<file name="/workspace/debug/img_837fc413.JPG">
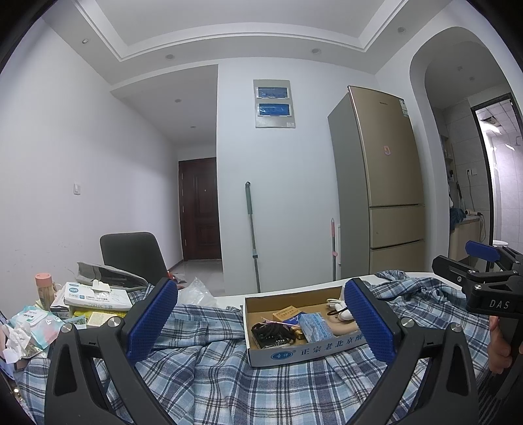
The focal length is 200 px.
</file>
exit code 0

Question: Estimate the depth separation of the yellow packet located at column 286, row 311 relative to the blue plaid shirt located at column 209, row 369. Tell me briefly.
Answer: About 0.16 m further away.

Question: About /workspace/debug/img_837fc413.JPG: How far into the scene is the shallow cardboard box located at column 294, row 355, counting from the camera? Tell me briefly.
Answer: 0.24 m, roughly.

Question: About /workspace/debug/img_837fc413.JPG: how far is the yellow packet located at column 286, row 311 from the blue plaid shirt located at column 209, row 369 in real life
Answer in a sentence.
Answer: I get 0.21 m.

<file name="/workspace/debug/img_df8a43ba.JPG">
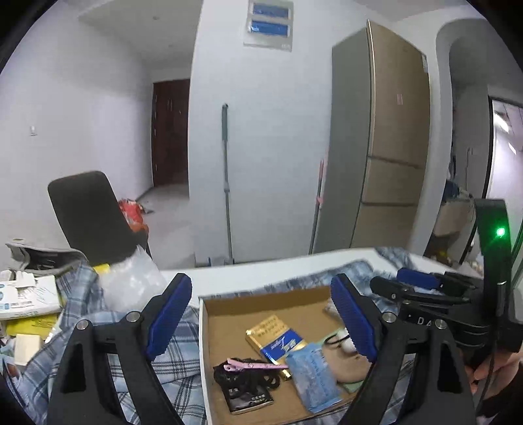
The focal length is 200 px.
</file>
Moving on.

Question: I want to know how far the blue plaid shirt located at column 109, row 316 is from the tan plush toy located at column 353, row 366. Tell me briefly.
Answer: Straight line: 0.32 m.

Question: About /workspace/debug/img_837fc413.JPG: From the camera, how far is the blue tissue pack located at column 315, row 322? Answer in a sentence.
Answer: Its depth is about 0.30 m.

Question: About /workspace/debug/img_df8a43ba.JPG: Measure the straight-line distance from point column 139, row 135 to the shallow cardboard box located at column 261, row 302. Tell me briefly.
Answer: ~3.61 m

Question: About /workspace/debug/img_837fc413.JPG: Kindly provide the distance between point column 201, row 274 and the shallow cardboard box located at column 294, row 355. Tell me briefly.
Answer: Estimated: 3.23 m.

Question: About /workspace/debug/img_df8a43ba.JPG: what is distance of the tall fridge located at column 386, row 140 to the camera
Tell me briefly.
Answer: 0.84 m.

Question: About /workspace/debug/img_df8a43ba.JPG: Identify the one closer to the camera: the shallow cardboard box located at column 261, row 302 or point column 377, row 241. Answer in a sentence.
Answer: The shallow cardboard box located at column 261, row 302 is closer to the camera.

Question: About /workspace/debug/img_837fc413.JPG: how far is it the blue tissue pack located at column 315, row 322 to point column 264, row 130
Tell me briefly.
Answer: ~1.52 m

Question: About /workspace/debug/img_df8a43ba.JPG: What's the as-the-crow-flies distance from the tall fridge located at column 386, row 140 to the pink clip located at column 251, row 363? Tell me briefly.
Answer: About 1.09 m.

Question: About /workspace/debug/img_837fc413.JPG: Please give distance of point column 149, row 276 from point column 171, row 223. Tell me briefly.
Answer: Estimated: 3.00 m.

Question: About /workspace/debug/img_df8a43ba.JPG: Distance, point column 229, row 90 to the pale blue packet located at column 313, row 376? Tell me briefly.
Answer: ~1.36 m

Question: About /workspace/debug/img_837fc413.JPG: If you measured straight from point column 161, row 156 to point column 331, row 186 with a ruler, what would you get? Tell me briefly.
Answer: About 2.99 m apart.

